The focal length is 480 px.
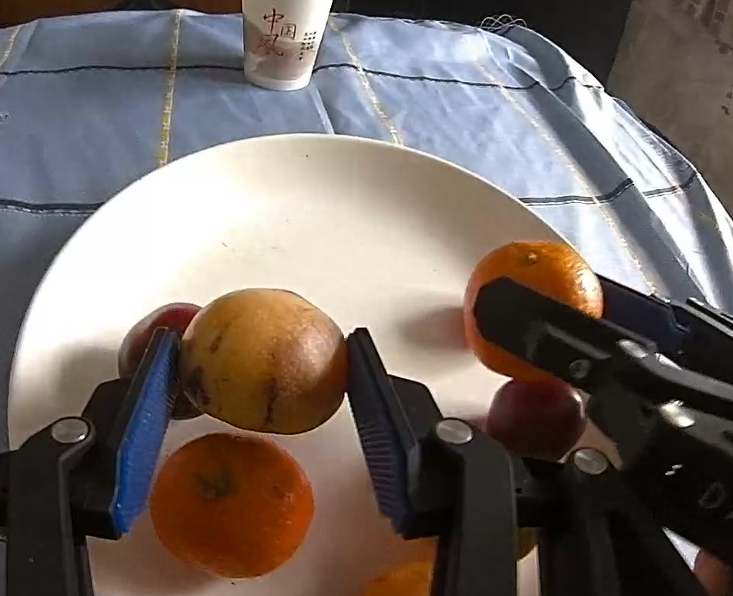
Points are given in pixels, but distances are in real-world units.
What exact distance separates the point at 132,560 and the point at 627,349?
0.146 meters

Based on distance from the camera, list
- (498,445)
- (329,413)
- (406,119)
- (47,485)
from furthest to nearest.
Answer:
(406,119)
(329,413)
(498,445)
(47,485)

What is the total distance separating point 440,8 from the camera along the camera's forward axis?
1.044 m

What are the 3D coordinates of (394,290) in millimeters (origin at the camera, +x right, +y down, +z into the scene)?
(13, -3, 227)

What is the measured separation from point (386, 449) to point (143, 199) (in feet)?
0.499

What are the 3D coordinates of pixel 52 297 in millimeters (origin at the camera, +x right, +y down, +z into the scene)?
(-109, 3, 141)

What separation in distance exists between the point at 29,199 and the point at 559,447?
27.6 centimetres

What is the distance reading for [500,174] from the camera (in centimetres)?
32.8

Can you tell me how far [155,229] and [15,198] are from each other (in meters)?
0.101

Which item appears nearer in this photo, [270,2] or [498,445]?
[498,445]

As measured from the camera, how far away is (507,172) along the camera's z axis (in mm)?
332

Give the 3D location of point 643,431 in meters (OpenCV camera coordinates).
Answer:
(0.059, 0.029, 0.085)

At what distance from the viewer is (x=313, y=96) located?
0.334 m

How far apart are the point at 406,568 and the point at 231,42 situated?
40.0 cm

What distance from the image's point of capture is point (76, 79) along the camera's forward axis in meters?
0.280

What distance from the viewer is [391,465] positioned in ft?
0.278

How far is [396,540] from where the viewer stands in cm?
15.6

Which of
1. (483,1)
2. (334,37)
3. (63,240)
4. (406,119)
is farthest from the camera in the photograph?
(483,1)

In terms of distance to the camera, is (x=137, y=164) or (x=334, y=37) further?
(x=334, y=37)

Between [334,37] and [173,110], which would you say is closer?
[173,110]

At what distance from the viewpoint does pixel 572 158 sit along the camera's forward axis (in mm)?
380

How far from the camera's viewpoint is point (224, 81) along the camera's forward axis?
32.2 cm

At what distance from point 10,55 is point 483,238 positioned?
39.8 centimetres
